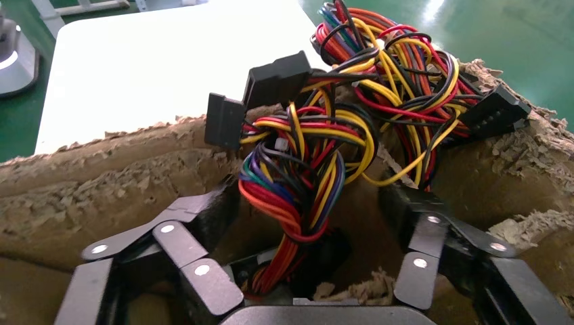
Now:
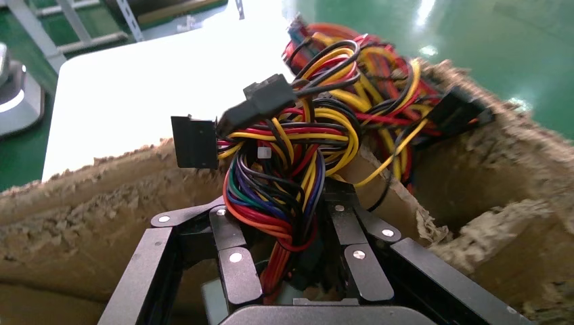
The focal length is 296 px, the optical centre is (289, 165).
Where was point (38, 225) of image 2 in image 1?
[42, 199]
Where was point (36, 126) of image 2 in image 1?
[28, 90]
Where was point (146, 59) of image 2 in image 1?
[150, 31]
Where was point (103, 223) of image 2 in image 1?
[111, 201]
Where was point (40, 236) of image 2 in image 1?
[43, 211]
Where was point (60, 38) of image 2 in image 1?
[59, 2]
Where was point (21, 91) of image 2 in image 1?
[15, 52]
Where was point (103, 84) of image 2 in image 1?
[104, 53]
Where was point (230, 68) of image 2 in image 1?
[237, 47]
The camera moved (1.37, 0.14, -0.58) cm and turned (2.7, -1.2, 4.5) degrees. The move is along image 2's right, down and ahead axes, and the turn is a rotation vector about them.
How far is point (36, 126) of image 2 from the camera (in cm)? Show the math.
Match in image 1: (28, 90)
Lens distortion: small
Without the rotation = (28, 90) rotated by (-2.7, 1.2, -4.5) degrees = (37, 126)
Parallax in x = 37 − 36 = 1 px, too small to triangulate
Depth ≈ 149.9 cm
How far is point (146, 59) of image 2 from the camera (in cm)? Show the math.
Match in image 1: (150, 31)
Lens distortion: small
Without the rotation = (150, 31) rotated by (-2.7, 1.2, -4.5) degrees = (151, 59)
Parallax in x = 151 − 146 = 5 px, too small to triangulate
Depth ≈ 72.0 cm
